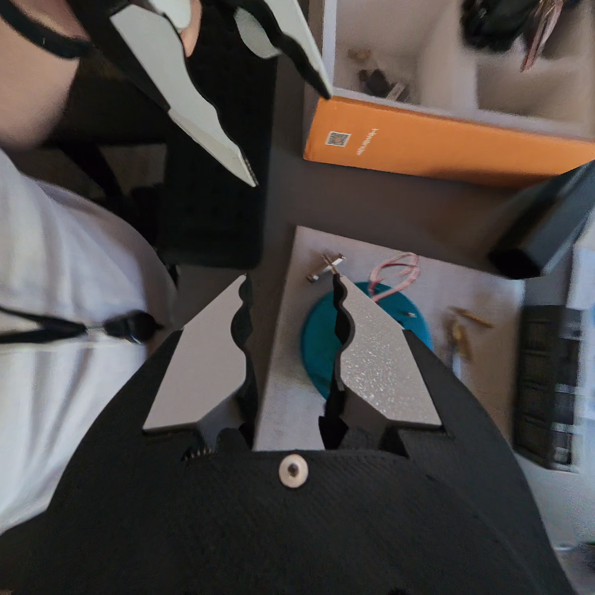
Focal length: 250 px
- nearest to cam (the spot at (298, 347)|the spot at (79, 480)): the spot at (79, 480)
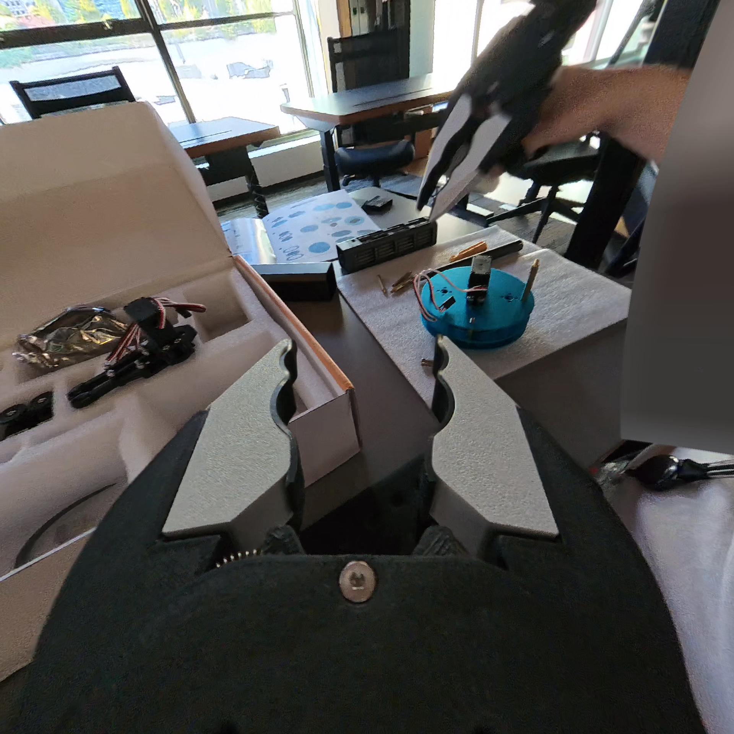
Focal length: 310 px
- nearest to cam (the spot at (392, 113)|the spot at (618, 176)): the spot at (618, 176)
